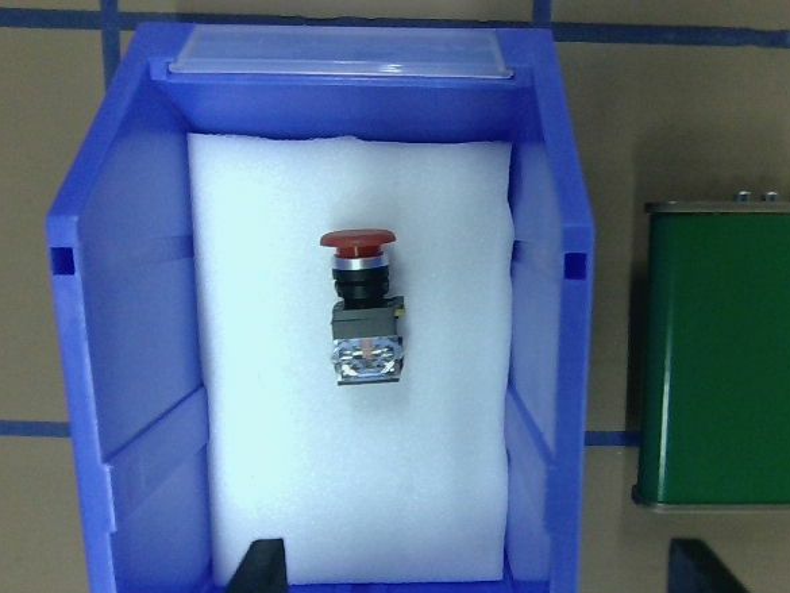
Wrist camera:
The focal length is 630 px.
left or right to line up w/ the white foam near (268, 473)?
left
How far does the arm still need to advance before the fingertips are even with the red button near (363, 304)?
about 6.3 inches
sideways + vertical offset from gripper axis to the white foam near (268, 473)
4.3 inches to the left, 1.9 inches down
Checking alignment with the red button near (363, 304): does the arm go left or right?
left
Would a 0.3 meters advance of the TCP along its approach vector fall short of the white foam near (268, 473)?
no
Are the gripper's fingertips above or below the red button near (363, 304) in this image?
below
